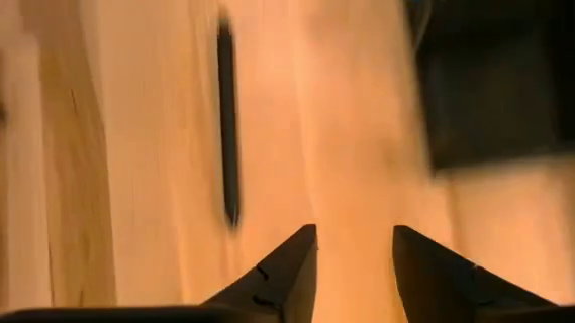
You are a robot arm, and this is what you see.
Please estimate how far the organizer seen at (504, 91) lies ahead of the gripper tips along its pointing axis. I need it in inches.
Estimated 4.9 in.
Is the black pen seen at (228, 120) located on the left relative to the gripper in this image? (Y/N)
Y
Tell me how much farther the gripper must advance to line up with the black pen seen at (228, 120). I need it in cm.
Estimated 11.8 cm.
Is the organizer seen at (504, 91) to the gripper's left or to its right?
Right, I think.
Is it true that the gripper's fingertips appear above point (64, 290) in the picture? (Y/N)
Y.
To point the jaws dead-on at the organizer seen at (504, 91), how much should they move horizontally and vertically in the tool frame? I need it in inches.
You'd move 4.1 in to the right and 1.4 in up.
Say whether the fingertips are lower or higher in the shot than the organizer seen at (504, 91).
In the shot, the fingertips appear lower than the organizer seen at (504, 91).
